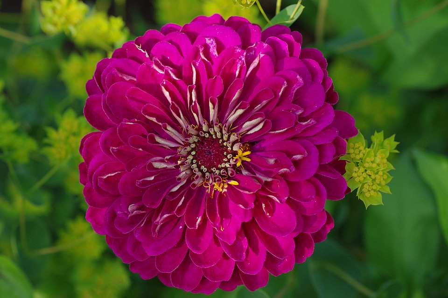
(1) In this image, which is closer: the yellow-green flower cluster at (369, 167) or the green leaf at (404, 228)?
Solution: The yellow-green flower cluster.
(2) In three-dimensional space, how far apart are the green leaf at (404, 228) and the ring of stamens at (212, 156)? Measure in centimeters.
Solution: 12.5 centimetres.
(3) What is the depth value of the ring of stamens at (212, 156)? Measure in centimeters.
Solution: 22.2 centimetres.
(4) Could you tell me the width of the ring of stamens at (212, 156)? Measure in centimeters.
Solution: 2.6 centimetres.
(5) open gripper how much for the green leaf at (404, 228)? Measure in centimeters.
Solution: 3.6 centimetres.
